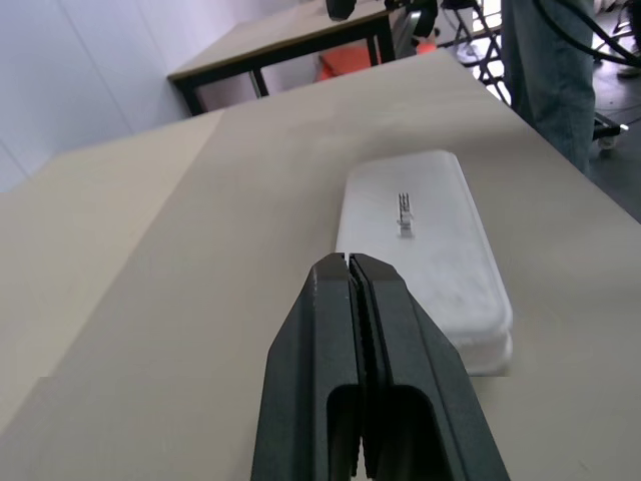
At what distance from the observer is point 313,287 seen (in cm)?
7.6

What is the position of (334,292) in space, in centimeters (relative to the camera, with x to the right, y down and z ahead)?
(0.3, 0.9, 7.4)

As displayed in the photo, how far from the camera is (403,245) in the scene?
22.2cm

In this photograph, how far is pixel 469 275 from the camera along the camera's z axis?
0.195 meters

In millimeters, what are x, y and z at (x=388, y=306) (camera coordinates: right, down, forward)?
(12, 12, 71)

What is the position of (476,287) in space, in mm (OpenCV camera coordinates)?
(75, 22, 189)

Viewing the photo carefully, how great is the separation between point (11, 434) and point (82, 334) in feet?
0.277

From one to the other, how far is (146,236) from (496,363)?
0.374m

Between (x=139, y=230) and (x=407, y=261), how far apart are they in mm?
347

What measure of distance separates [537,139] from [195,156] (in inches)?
18.23

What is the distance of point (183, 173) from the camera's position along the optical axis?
56.0 centimetres

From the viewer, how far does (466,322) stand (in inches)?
6.97

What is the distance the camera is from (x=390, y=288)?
75 mm

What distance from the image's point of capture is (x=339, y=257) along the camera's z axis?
9.1 cm

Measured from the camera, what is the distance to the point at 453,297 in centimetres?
18.7

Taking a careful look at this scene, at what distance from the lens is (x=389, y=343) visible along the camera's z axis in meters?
0.064
